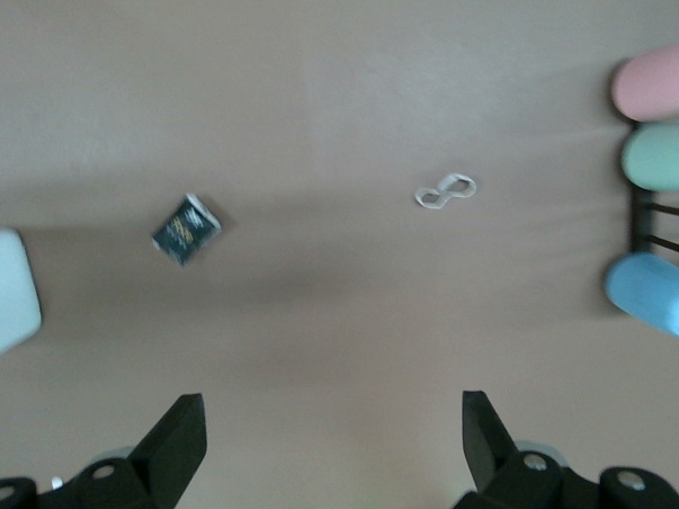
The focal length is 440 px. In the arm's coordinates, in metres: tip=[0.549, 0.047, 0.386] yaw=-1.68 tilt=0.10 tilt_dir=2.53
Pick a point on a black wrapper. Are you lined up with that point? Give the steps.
Black wrapper: at (185, 229)
Spot straight below the gripper: (366, 223)
Error right in the picture ≈ -0.219 m
Error up in the picture ≈ 0.000 m
Picture right, in the arm's axes = (cos(yaw), sin(yaw)) = (cos(-1.68), sin(-1.68)) = (-0.109, -0.994)
Picture up, in the arm's axes = (-sin(yaw), cos(yaw)) = (0.994, -0.109)
Move = error right × picture right + error up × picture up = -0.219 × (-0.109, -0.994) + 0.000 × (0.994, -0.109) = (0.024, 0.218) m
New position = tip + move = (0.549, 0.047) + (0.024, 0.218) = (0.573, 0.265) m
Distance to move = √(0.024² + 0.218²) = 0.219 m
Lined up (within 0.02 m)? 0.219 ≥ 0.02, so no
